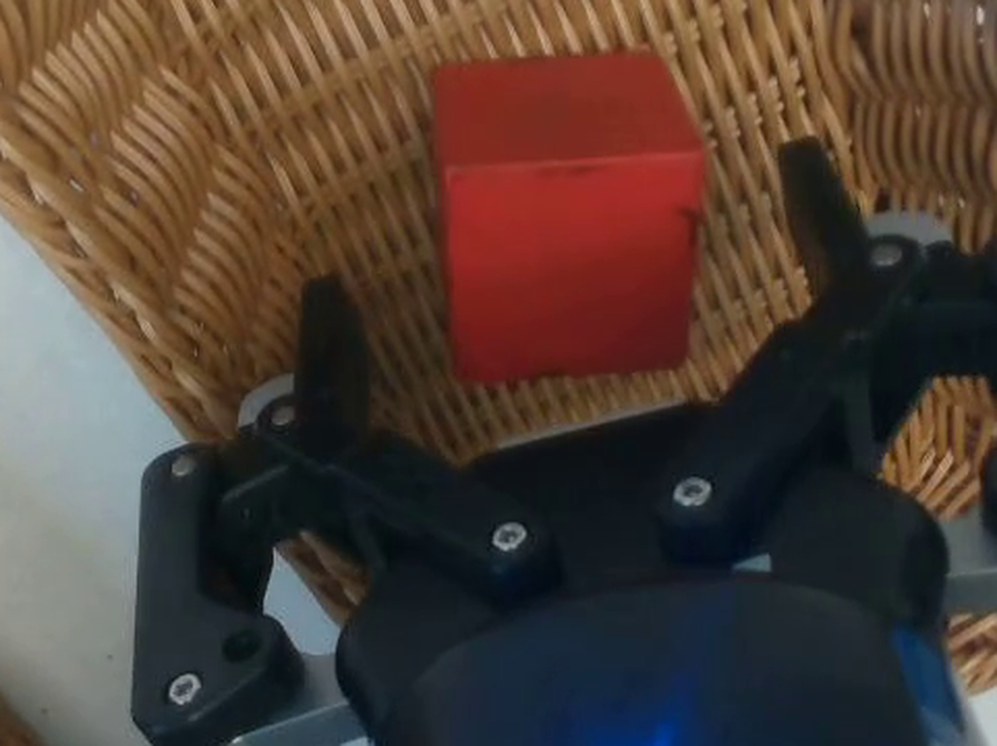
Side to side, the width of the cube located at (566, 216) is about 0.05 m.
Seen from the camera, the cube located at (566, 216) lies at a depth of 0.24 m.
